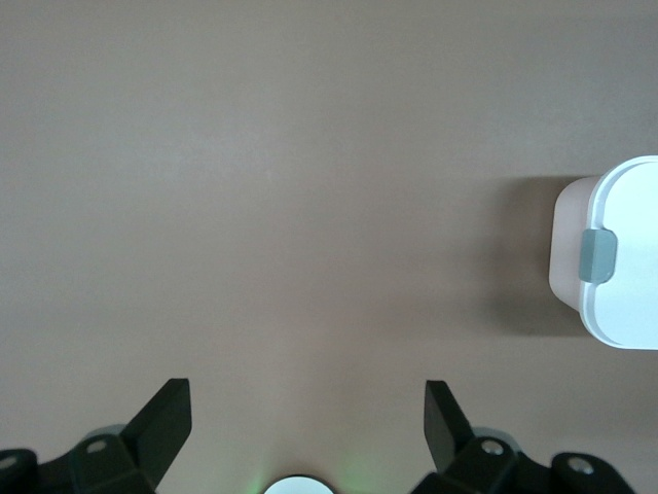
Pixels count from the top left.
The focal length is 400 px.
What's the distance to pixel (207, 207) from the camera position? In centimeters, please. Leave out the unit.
63

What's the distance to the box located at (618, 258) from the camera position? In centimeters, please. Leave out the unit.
48

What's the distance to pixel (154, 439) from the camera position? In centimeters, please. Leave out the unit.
12

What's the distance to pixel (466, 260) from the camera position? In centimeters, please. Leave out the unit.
64

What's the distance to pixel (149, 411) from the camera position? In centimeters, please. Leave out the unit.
12

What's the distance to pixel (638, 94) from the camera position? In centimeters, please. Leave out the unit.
60

